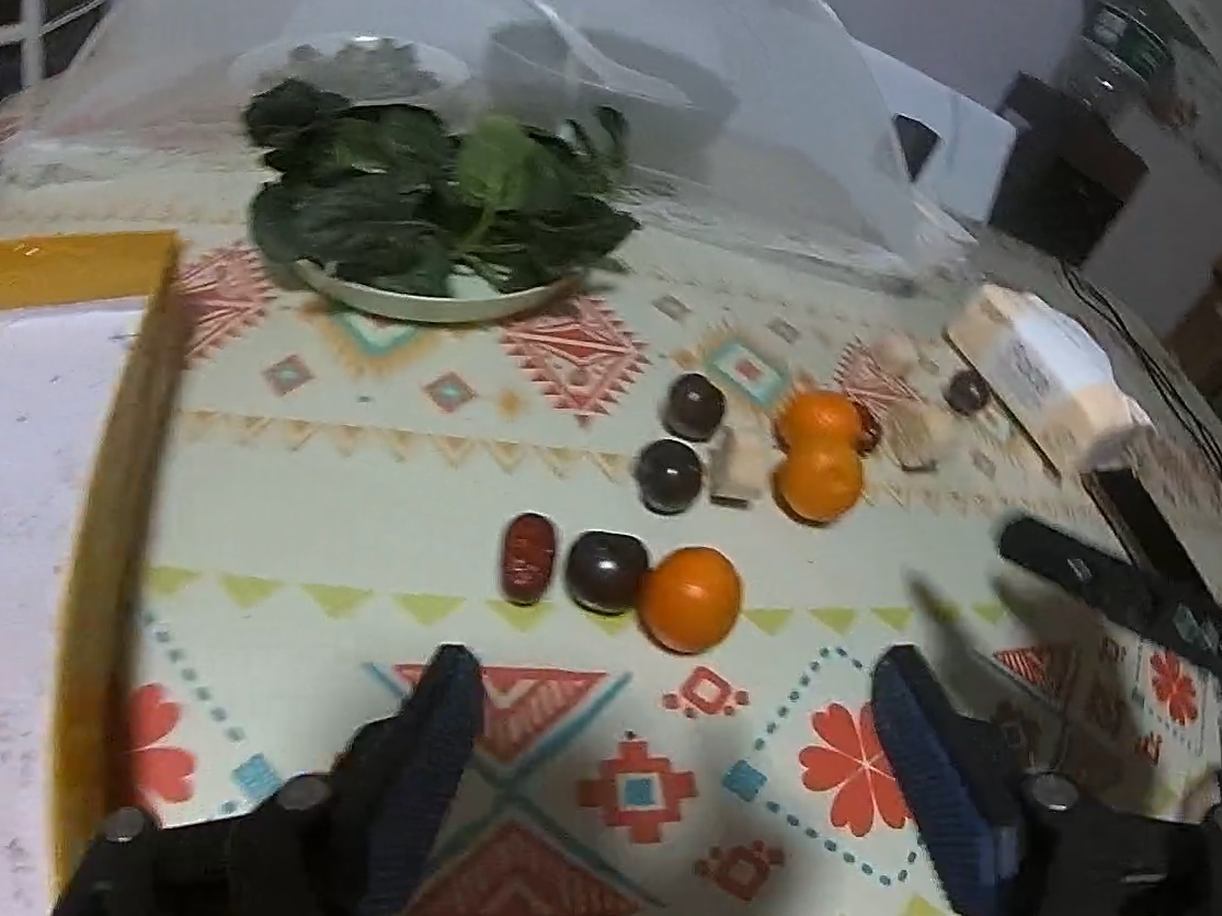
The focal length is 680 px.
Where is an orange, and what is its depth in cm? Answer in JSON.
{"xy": [687, 603], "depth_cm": 20.5}
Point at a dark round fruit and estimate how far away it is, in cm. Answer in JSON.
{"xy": [603, 573], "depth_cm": 21.3}
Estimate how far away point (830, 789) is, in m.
0.21
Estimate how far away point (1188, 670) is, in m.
0.32
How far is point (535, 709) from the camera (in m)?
0.19
